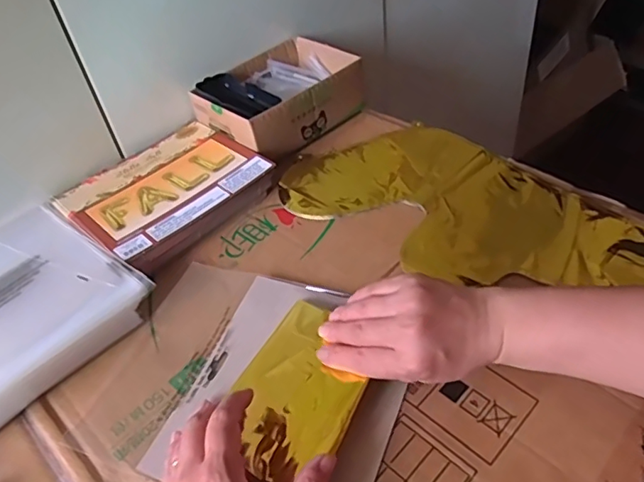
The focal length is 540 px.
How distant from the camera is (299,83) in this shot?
2.326 feet

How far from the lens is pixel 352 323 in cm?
41.1

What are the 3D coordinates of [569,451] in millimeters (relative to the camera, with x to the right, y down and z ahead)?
(174, 149, 384)

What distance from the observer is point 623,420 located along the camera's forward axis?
39.6 centimetres

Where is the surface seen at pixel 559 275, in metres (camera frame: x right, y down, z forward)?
(0.215, 0.031, 0.493)

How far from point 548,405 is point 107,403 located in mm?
349

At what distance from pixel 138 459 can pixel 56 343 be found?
5.29 inches

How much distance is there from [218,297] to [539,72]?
1568mm

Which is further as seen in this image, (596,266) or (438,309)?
(596,266)

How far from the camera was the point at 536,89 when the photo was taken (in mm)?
1756

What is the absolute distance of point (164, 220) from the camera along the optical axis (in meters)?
0.56

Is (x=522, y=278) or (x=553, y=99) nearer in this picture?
(x=522, y=278)

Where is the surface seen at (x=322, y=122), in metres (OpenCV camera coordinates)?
(0.000, -0.149, 0.685)

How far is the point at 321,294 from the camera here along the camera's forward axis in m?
0.49

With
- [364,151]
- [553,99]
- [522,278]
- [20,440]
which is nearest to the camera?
[20,440]

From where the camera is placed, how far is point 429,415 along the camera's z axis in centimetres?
40.9

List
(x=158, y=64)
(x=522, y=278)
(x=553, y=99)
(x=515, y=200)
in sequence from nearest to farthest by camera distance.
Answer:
(x=522, y=278) < (x=515, y=200) < (x=158, y=64) < (x=553, y=99)

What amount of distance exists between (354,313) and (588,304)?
16.3 centimetres

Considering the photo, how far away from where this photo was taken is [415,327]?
36.7cm

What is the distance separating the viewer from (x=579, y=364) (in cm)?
37.6

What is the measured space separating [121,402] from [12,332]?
12.5cm

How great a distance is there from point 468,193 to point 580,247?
12.3 cm

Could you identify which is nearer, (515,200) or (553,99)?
(515,200)
